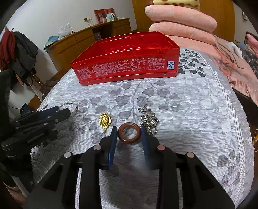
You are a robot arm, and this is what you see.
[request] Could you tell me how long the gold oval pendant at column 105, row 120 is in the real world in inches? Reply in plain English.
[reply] The actual length of the gold oval pendant at column 105, row 120 is close to 1.3 inches.
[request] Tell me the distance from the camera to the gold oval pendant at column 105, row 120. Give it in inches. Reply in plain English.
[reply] The distance from the camera to the gold oval pendant at column 105, row 120 is 6.0 inches.
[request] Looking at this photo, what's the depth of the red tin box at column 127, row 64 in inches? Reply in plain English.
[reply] The estimated depth of the red tin box at column 127, row 64 from the camera is 7.3 inches.
